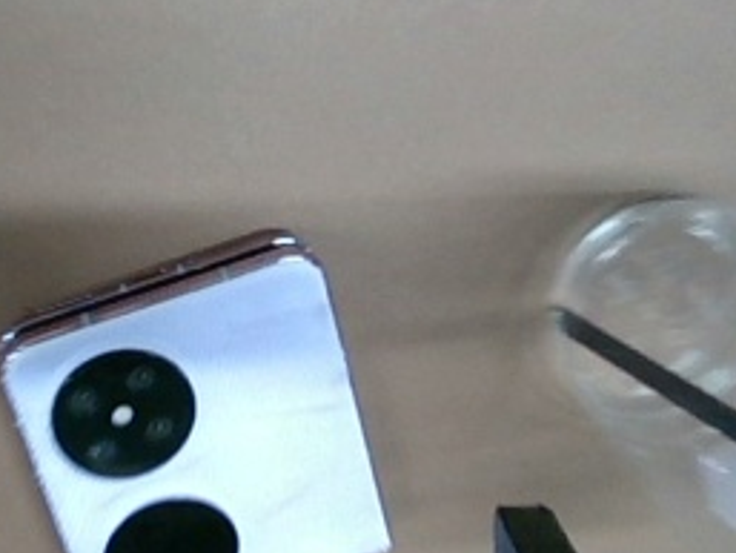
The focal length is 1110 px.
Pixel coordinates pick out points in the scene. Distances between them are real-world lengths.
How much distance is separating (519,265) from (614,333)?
1.33 inches

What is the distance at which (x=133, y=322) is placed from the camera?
0.238 m

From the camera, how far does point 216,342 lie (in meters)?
0.248

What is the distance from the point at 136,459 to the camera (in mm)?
251

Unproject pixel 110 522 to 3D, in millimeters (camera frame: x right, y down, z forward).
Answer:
(-59, 55, 255)

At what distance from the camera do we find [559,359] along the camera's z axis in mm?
297

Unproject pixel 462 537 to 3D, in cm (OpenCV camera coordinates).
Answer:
(2.4, 6.8, 31.0)

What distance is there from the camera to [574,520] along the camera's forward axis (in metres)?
0.321

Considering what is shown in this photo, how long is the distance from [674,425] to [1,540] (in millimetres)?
178

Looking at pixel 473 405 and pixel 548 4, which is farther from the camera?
pixel 473 405

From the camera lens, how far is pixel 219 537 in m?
0.268

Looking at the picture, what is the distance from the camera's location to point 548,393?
11.87 inches

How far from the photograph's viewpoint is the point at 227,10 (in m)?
0.231

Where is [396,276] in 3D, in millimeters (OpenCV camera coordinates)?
(6, -1, 272)

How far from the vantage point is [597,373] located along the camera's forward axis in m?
0.301

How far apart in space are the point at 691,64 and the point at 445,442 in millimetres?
113

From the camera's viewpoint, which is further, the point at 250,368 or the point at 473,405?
the point at 473,405

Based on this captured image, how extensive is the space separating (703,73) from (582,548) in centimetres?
13.6

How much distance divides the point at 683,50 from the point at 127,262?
0.142 m

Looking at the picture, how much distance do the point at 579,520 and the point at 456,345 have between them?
0.229 feet
